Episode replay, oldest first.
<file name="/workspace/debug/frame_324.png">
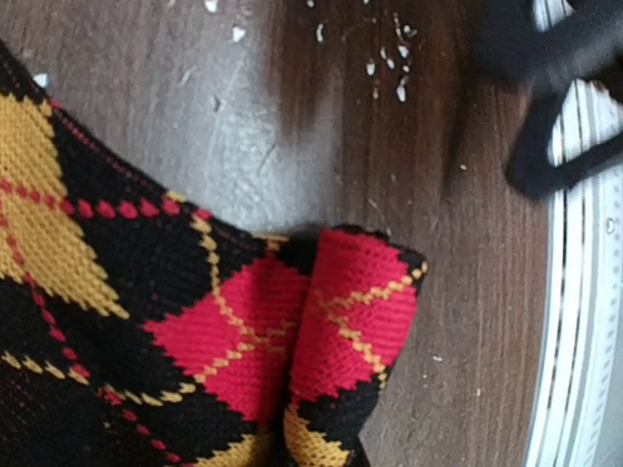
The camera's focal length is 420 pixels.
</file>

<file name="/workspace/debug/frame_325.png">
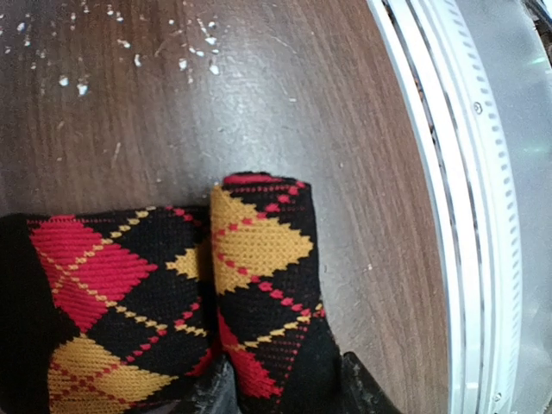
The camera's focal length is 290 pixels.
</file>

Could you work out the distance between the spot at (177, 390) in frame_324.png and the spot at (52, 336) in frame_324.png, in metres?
Roughly 0.025 metres.
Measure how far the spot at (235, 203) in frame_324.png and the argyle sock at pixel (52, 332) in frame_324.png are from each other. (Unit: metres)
Roughly 0.046 metres.
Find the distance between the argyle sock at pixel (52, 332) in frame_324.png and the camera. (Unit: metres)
Roughly 0.061 metres.
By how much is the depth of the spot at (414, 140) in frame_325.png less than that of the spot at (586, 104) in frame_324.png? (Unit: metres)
0.061 metres.
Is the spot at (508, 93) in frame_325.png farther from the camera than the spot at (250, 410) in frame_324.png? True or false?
True.
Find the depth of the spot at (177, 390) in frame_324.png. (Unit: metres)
Roughly 0.072 metres.
